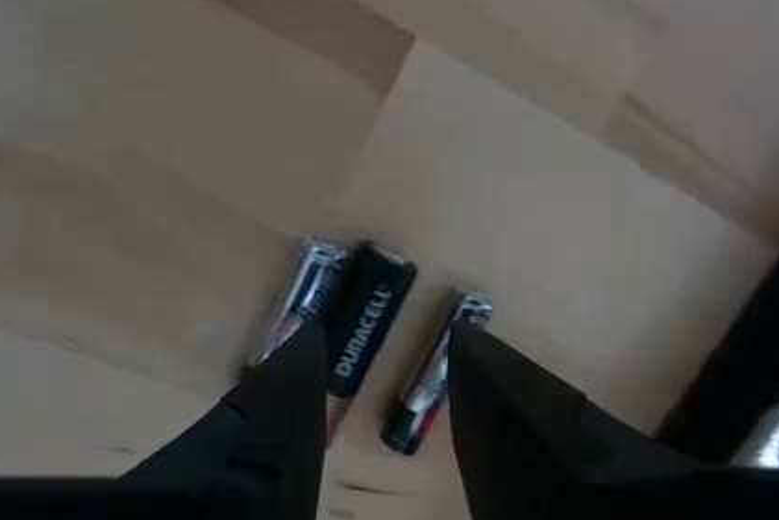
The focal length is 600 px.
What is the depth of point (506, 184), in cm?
13.6
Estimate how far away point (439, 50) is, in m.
0.124
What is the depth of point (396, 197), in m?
0.133
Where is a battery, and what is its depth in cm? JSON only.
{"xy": [422, 396], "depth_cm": 14.5}
